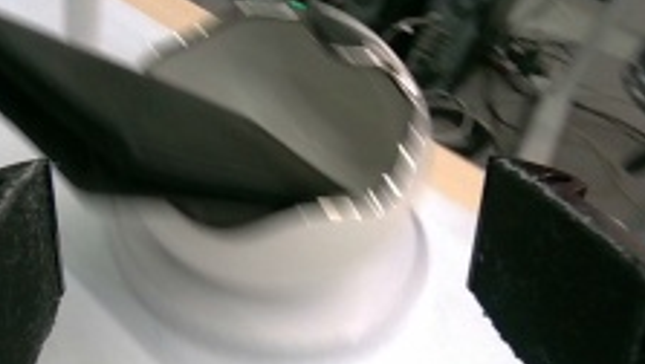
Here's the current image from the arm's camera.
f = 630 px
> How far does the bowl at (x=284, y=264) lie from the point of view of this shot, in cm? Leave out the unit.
25.0
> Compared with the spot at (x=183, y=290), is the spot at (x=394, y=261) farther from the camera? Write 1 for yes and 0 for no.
1
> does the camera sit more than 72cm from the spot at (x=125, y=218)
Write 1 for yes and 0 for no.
0
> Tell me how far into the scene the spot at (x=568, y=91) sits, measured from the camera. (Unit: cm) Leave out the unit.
179.5
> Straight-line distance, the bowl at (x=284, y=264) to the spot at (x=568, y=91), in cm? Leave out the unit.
169.4
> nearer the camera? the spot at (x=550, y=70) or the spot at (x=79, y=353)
spot at (x=79, y=353)
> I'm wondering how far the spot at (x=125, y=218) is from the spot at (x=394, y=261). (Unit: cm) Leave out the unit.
14.0
